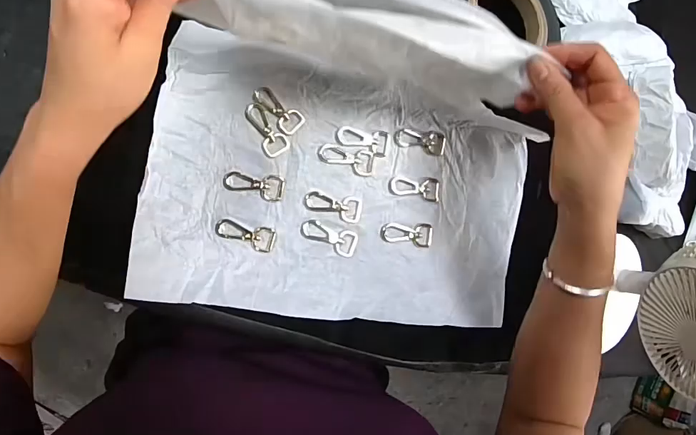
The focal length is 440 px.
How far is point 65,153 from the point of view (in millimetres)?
199

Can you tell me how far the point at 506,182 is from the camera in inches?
15.62

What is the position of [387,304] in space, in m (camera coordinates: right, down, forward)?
(0.036, 0.075, 0.373)

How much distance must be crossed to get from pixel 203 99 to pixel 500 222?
0.956 feet

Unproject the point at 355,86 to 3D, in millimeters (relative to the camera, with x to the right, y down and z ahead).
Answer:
(8, -109, 360)

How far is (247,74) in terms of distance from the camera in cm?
34.0

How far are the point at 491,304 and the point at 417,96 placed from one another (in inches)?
8.14

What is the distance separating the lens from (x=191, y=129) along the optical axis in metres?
0.33

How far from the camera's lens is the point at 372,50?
0.28 meters

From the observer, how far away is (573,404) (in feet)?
0.99

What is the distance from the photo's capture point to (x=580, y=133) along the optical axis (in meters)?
0.24

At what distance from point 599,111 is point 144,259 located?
13.17 inches

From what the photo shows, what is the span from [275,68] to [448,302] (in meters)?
0.26

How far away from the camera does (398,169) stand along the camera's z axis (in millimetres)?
387

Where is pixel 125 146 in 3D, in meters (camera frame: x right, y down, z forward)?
(-0.172, -0.053, 0.305)

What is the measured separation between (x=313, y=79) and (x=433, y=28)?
138mm

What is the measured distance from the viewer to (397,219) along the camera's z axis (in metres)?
0.39
